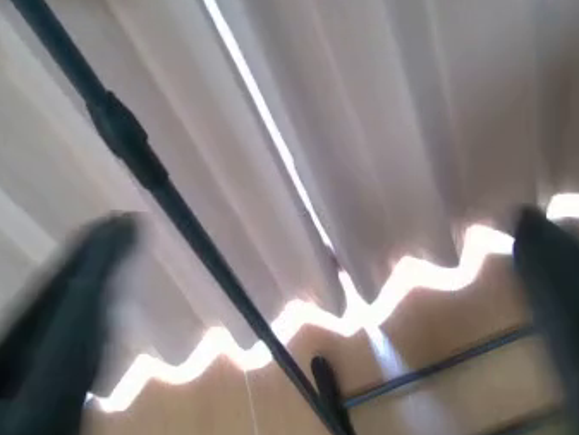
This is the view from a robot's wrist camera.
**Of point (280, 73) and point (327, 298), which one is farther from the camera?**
point (327, 298)

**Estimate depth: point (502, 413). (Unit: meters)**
0.990

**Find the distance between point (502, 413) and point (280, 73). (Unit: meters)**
0.715

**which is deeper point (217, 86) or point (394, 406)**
point (394, 406)

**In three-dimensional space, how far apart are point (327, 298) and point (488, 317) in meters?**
0.324

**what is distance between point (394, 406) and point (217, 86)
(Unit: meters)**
0.693

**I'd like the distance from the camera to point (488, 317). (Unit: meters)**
1.102

